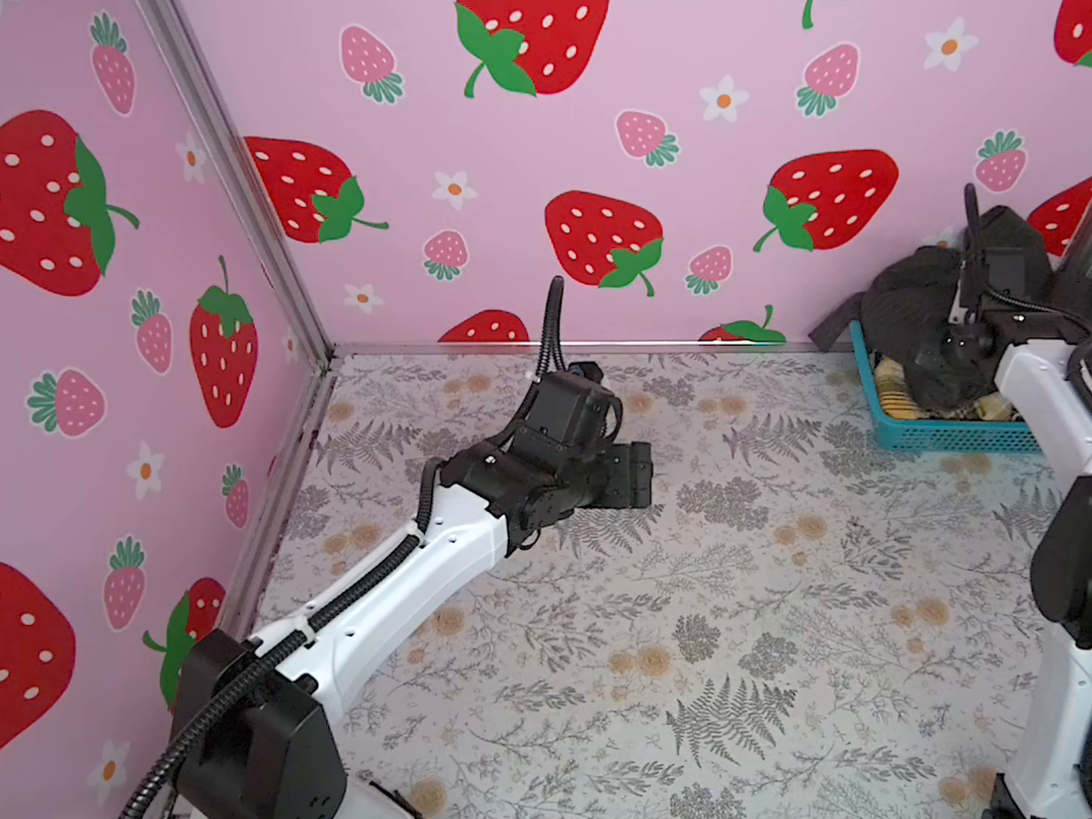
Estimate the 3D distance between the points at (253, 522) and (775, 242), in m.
0.867
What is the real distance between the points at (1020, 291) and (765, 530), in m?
0.441
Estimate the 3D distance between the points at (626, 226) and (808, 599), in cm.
58.8
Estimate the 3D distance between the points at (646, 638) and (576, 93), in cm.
69.2
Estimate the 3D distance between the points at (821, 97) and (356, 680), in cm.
86.1
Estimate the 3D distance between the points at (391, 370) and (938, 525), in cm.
86.5
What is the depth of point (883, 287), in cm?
113.6
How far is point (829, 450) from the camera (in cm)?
110.9
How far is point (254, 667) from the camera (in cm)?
42.1
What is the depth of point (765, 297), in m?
1.199
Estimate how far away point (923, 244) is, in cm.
112.5
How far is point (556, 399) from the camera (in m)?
0.629
